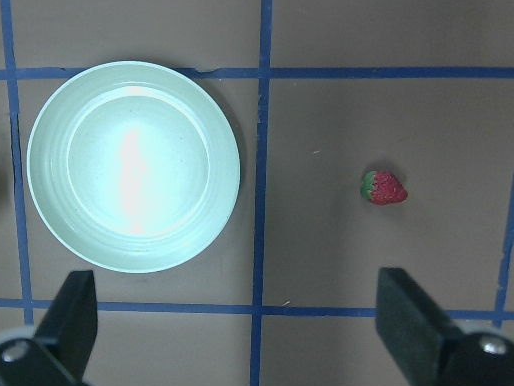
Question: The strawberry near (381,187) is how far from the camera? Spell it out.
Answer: Forty-one centimetres.

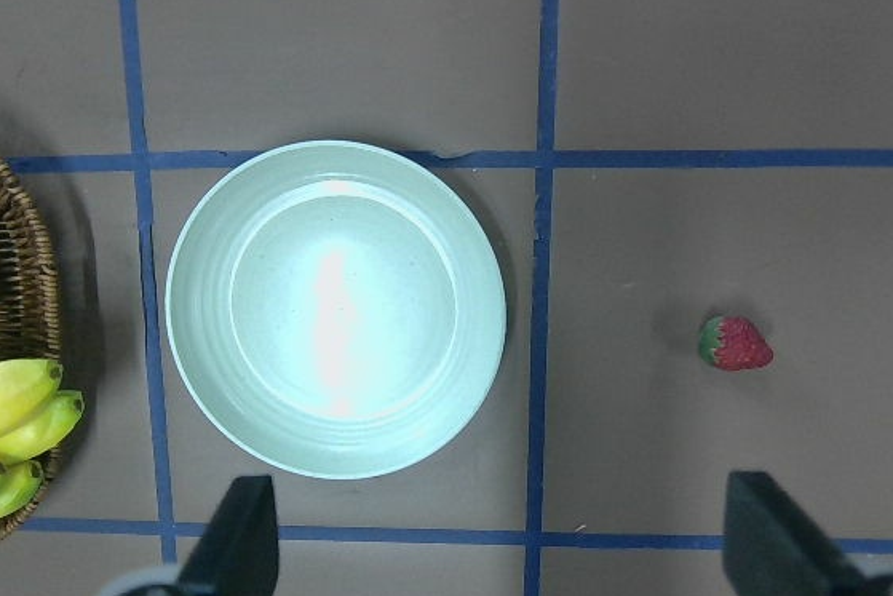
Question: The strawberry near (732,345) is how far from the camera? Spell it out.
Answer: Forty-one centimetres.

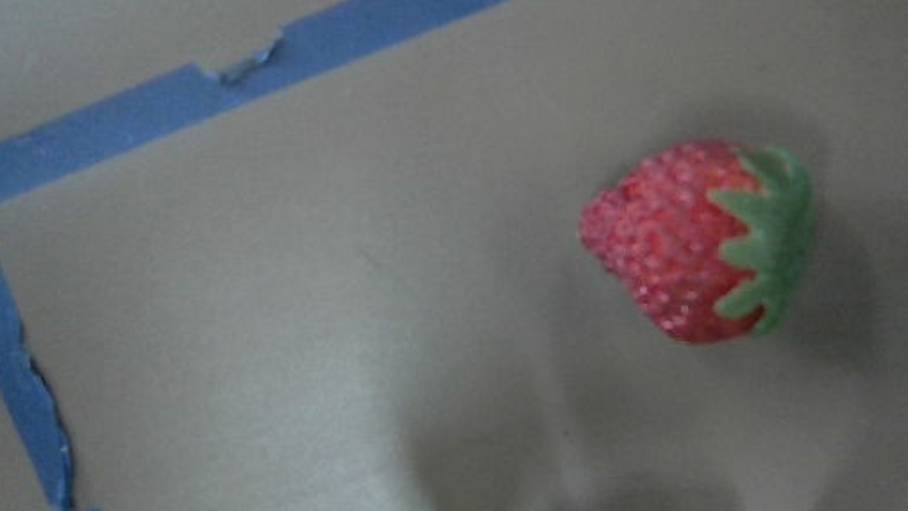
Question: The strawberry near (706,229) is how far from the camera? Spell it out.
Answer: Twelve centimetres.

